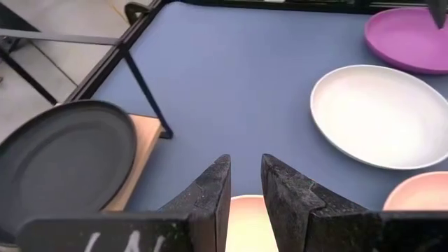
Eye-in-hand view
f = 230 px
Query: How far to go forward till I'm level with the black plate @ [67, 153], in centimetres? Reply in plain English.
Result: Along the gripper's pointing direction, the black plate @ [67, 153] lies ahead of the fingertips by 17.8 centimetres.
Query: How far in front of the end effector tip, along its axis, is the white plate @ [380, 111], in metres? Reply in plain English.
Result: Ignoring sideways offset, the white plate @ [380, 111] is ahead of the fingertips along the tool axis by 0.246 metres.
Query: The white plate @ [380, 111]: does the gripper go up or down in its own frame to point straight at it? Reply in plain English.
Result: For pointing at the white plate @ [380, 111], the required vertical shift in the gripper's frame is down.
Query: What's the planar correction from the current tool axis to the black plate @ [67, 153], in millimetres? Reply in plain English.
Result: The sideways and vertical offset from the gripper's axis to the black plate @ [67, 153] is 226 millimetres left and 81 millimetres down.
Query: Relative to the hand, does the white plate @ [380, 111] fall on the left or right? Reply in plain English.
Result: The lateral correction needed for the white plate @ [380, 111] is to the right.
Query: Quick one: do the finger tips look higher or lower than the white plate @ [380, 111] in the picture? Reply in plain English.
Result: In the picture, the finger tips appear lower than the white plate @ [380, 111].
